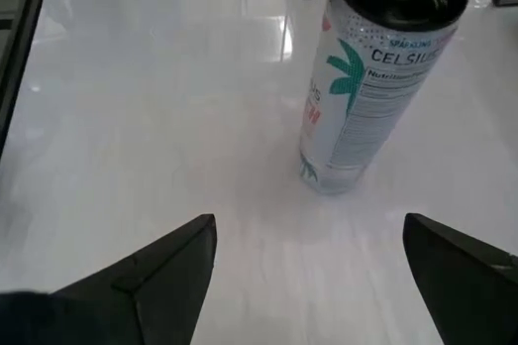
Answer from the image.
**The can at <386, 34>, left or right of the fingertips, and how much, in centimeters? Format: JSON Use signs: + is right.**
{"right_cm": 3.1}

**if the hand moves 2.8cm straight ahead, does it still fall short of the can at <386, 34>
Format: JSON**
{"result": true}

